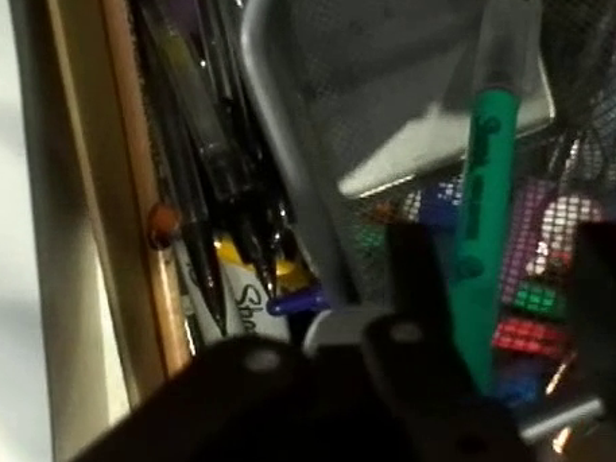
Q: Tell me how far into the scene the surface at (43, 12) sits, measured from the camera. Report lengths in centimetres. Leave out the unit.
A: 24.1
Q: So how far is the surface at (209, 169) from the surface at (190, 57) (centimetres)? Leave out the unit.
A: 3.3
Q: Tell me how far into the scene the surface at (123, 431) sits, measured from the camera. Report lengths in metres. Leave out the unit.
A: 0.108
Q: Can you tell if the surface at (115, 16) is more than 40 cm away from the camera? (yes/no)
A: no
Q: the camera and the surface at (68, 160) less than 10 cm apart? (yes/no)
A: no
